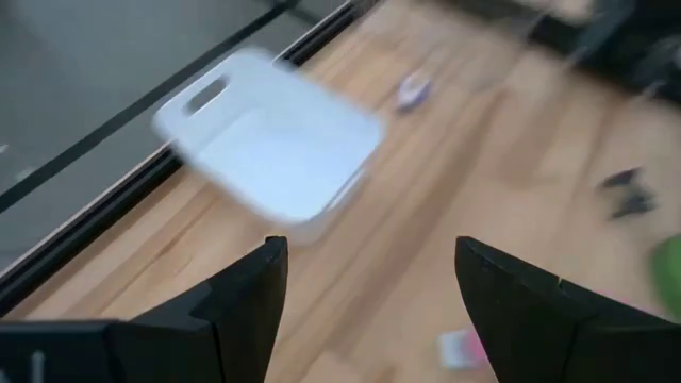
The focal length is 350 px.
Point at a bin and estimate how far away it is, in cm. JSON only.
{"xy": [267, 144], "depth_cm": 41.3}
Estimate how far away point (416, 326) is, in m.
0.324
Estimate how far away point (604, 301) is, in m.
0.065
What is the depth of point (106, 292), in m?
0.327
